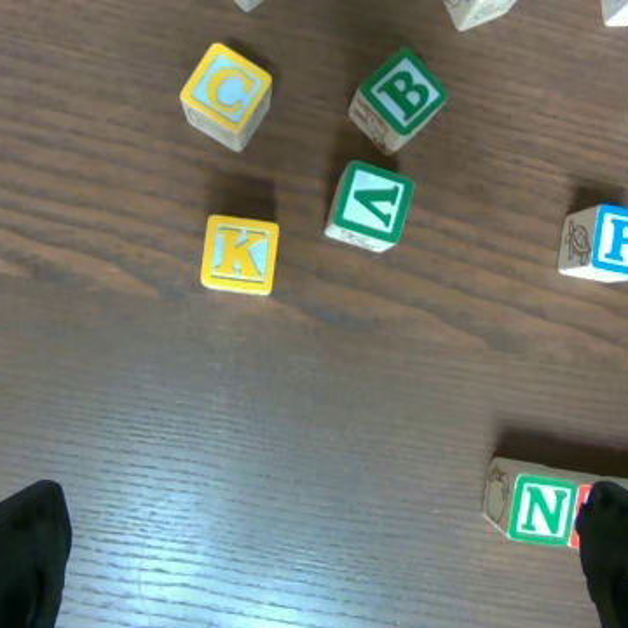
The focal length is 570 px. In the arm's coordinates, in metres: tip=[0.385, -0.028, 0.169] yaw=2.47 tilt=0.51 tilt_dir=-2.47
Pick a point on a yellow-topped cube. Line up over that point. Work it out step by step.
Yellow-topped cube: at (239, 243)
Spot straight below the gripper: (269, 400)
Gap right in the picture ≈ -0.015 m
Gap up in the picture ≈ 0.069 m
Picture right, in the arm's axes = (cos(yaw), sin(yaw)) = (cos(2.47), sin(2.47)) = (-0.783, 0.622)
Picture up, in the arm's axes = (-sin(yaw), cos(yaw)) = (-0.622, -0.783)
Move = gap right × picture right + gap up × picture up = -0.015 × (-0.783, 0.622) + 0.069 × (-0.622, -0.783) = (-0.031, -0.063) m
New position = tip + move = (0.385, -0.028) + (-0.031, -0.063) = (0.354, -0.091) m
Distance to move = √((-0.031)² + (-0.063)²) = 0.070 m
Lined up to begin with (within 0.02 m)? 0.070 ≥ 0.02, so no
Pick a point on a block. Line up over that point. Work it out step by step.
Block: at (229, 89)
Spot straight below the gripper: (269, 400)
Gap right in the picture ≈ -0.020 m
Gap up in the picture ≈ 0.135 m
Picture right, in the arm's axes = (cos(yaw), sin(yaw)) = (cos(2.47), sin(2.47)) = (-0.783, 0.622)
Picture up, in the arm's axes = (-sin(yaw), cos(yaw)) = (-0.622, -0.783)
Move = gap right × picture right + gap up × picture up = -0.020 × (-0.783, 0.622) + 0.135 × (-0.622, -0.783) = (-0.068, -0.118) m
New position = tip + move = (0.385, -0.028) + (-0.068, -0.118) = (0.317, -0.146) m
Distance to move = √((-0.068)² + (-0.118)²) = 0.136 m
Lined up to begin with (within 0.02 m)? 0.136 ≥ 0.02, so no
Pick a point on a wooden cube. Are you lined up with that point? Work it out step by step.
Wooden cube: at (398, 102)
Spot straight below the gripper: (269, 400)
Gap right in the picture ≈ 0.053 m
Gap up in the picture ≈ 0.134 m
Picture right, in the arm's axes = (cos(yaw), sin(yaw)) = (cos(2.47), sin(2.47)) = (-0.783, 0.622)
Picture up, in the arm's axes = (-sin(yaw), cos(yaw)) = (-0.622, -0.783)
Move = gap right × picture right + gap up × picture up = 0.053 × (-0.783, 0.622) + 0.134 × (-0.622, -0.783) = (-0.125, -0.072) m
New position = tip + move = (0.385, -0.028) + (-0.125, -0.072) = (0.260, -0.100) m
Distance to move = √((-0.125)² + (-0.072)²) = 0.144 m
Lined up (within 0.02 m)? 0.144 ≥ 0.02, so no
